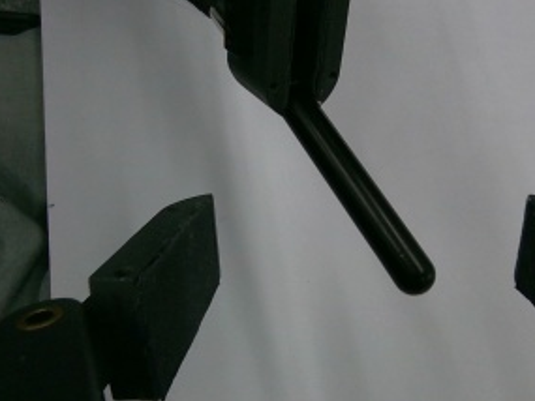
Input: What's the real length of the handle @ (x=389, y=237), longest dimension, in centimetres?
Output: It's 7.2 cm long.
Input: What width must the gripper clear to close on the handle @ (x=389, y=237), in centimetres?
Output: About 1.1 cm across.
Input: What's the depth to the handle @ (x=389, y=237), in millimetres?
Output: Somewhere near 112 mm.
